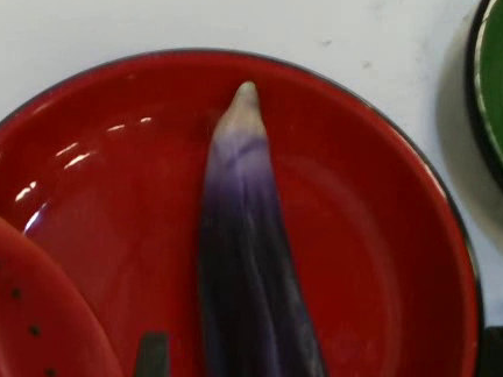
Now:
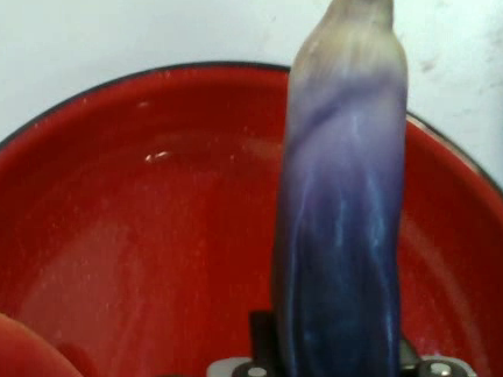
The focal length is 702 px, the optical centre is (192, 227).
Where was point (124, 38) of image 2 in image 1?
[125, 39]
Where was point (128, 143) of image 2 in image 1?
[124, 114]
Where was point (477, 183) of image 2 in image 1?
[395, 140]
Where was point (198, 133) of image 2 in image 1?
[181, 108]
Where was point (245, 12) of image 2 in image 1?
[224, 21]
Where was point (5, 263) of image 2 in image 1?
[19, 207]
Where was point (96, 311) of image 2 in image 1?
[91, 247]
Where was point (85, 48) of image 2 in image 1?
[94, 46]
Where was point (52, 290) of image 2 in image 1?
[57, 230]
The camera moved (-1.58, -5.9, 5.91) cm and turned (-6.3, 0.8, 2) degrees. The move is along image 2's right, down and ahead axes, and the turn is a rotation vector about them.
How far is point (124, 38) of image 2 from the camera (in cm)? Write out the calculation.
Same point in image 1: (125, 39)
Lens distortion: small
With the camera's turn undone = (125, 39) rotated by (6.3, -0.8, -2) degrees = (104, -44)
Disparity in y = -44 - 38 = -82 px
Pixels from centre = -44 - 227 = -271 px
Depth = (focal length * move down - pixels from centre * move ahead) / disparity = (702 * (-5.9) - (-271) * 5.91) / (-82) = (-4141.8 - (-1601.61)) / (-82) = -2540.19 / (-82) = 31.0 cm
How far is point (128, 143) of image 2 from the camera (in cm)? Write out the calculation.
Same point in image 1: (124, 114)
Lens distortion: small
With the camera's turn undone = (124, 114) rotated by (6.3, -0.8, -2) degrees = (107, 36)
Disparity in y = 36 - 143 = -107 px
Pixels from centre = 36 - 227 = -191 px
Depth = (focal length * move down - pixels from centre * move ahead) / disparity = (702 * (-5.9) - (-191) * 5.91) / (-107) = (-4141.8 - (-1128.81)) / (-107) = -3012.99 / (-107) = 28.2 cm
